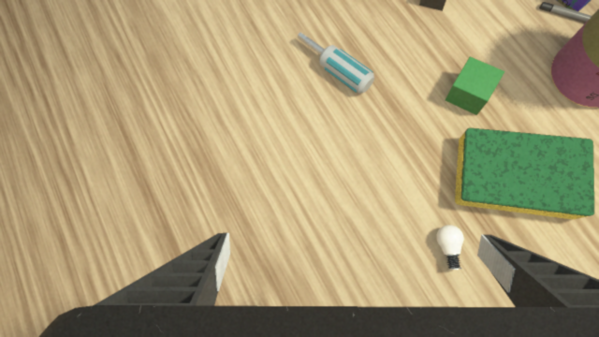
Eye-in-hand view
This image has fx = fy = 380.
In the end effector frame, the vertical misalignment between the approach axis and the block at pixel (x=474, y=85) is 0.039 m up.
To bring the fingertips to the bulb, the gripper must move 0.100 m right, 0.079 m down and 0.131 m forward.
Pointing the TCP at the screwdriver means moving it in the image up.
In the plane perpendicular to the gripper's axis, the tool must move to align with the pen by 0.225 m right and 0.099 m up.
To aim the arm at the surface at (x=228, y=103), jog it 0.093 m left and 0.014 m up.
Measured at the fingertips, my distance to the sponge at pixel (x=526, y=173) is 0.217 m.
